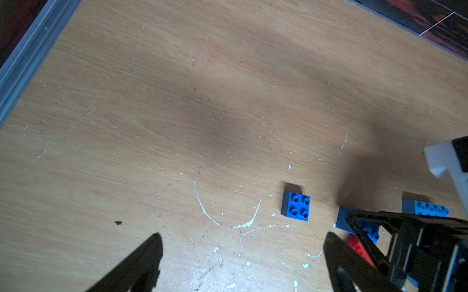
The dark blue brick seen at (296, 202) — depth? [mm] No need to be exact. Answer in a sentence. The camera's distance to the dark blue brick seen at (296, 202) comes out to 226 millimeters.
Is the dark blue brick seen at (296, 202)'s width under 15 millimeters? no
